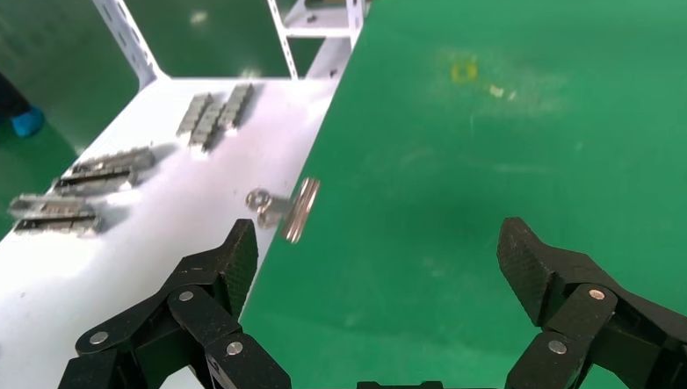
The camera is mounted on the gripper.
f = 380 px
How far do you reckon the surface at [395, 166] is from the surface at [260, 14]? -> 2.29 m
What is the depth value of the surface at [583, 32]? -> 0.48 m
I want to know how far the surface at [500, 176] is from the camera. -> 0.35 m
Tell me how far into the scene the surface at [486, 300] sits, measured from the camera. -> 0.28 m
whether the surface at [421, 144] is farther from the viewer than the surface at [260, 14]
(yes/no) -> no
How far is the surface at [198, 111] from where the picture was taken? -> 0.61 m
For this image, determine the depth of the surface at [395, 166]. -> 0.38 m
